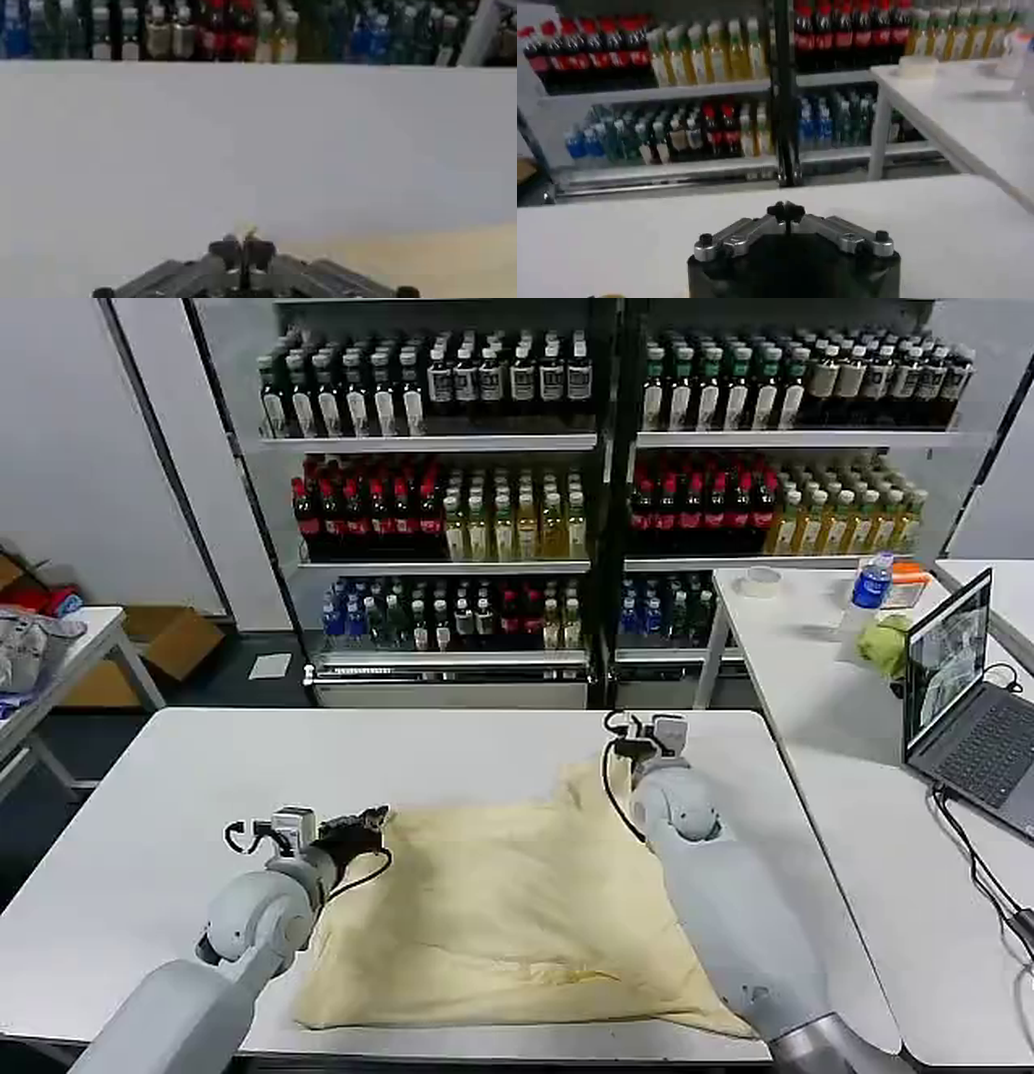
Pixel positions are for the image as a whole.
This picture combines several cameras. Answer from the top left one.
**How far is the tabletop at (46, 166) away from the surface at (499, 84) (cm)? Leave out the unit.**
44.8

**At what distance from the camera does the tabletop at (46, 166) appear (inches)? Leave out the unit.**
11.7

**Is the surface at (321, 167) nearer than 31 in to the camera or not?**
Yes.

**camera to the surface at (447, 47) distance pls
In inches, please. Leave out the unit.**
55.0

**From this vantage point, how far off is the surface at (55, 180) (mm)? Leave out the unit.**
288

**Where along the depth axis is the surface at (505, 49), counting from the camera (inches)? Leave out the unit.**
56.6

